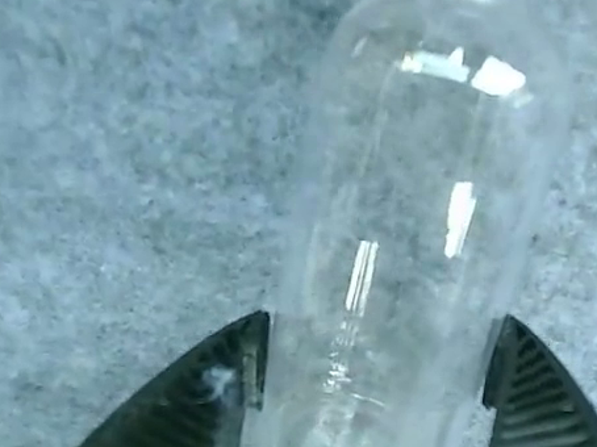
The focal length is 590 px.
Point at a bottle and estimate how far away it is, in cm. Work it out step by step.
Pixel: (435, 137)
Opposite edges: (297, 191), (531, 233)
Size in the image = √((531 − 297)² + (233 − 191)²) = 238 px
Actual size ≈ 5.1 cm
Depth = focal length × actual size ÷ size in the image = 590 × 5.1 ÷ 238 = 12.6 cm
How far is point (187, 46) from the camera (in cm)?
11.3
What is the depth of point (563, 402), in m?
0.097
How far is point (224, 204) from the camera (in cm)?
12.5
